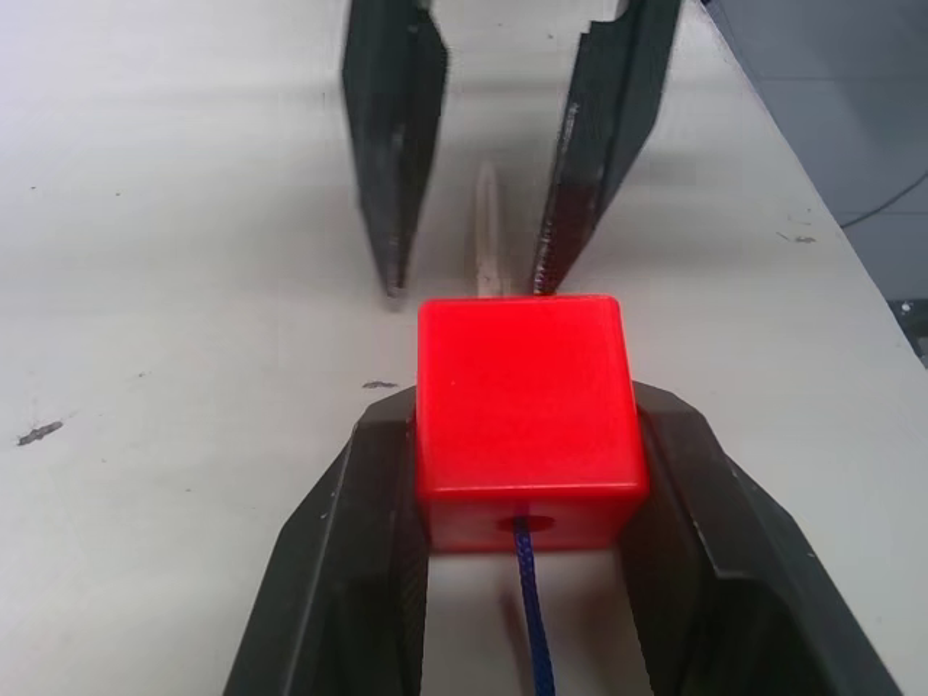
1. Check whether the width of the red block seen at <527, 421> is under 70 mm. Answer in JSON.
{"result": true}
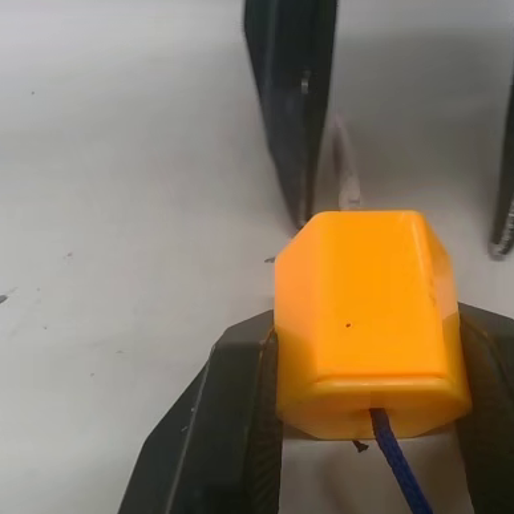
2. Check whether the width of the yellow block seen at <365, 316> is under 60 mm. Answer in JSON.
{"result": true}
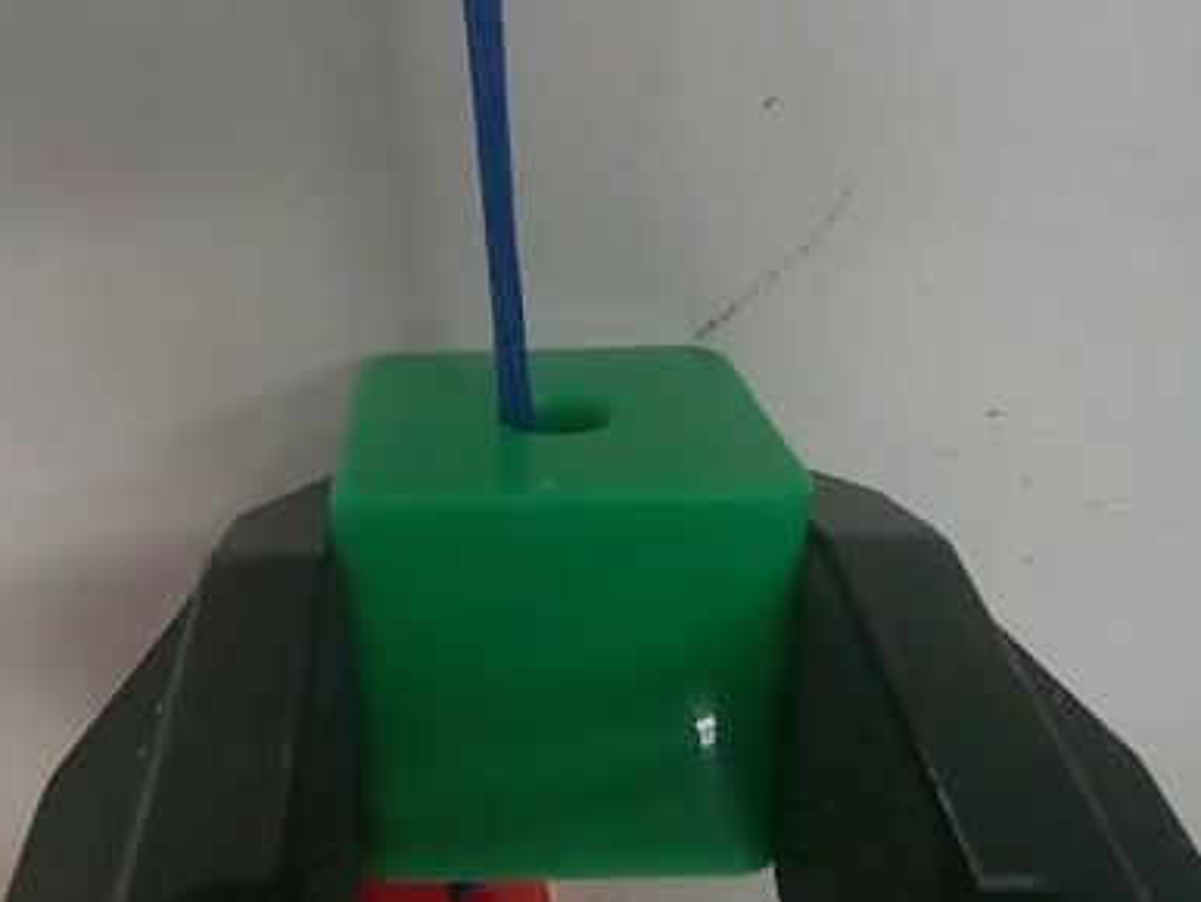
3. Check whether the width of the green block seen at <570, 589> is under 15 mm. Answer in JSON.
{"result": false}
